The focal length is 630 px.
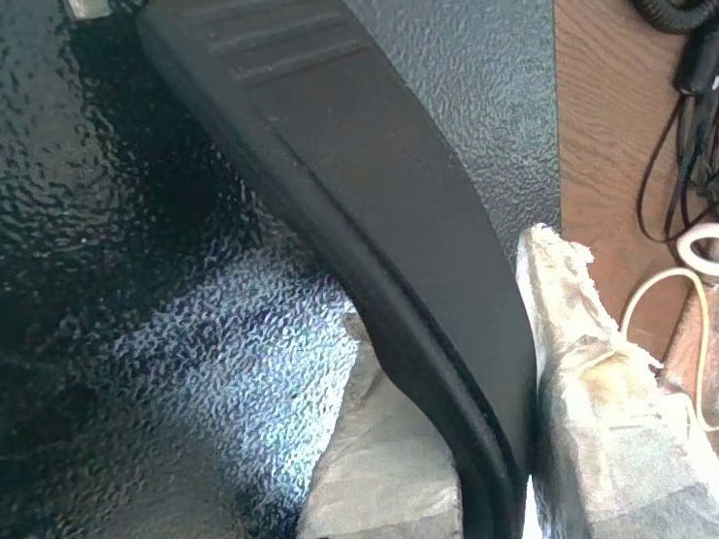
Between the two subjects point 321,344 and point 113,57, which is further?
point 321,344

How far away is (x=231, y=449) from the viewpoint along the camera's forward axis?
0.220 metres

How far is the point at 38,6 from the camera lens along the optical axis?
15.7cm

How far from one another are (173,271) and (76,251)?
2.7cm

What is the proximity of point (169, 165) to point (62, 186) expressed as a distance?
27mm

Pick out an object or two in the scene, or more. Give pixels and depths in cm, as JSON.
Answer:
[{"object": "case", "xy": [49, 272], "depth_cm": 17.3}]

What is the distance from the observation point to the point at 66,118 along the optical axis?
0.166 m

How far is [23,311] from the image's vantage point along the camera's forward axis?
17.3 centimetres

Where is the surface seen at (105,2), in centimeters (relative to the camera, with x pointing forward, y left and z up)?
(16.4, 6.1, 6.5)

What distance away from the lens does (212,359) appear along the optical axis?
0.207 m

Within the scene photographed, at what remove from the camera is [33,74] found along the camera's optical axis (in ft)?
0.524

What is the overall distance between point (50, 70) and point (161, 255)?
0.179 ft

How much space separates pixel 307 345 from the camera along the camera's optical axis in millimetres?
227

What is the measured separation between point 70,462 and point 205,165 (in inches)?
3.71

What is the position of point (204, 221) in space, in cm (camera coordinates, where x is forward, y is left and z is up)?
(19.3, 4.5, 1.4)

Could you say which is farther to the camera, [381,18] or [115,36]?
[381,18]

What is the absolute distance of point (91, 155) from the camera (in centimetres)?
17.2
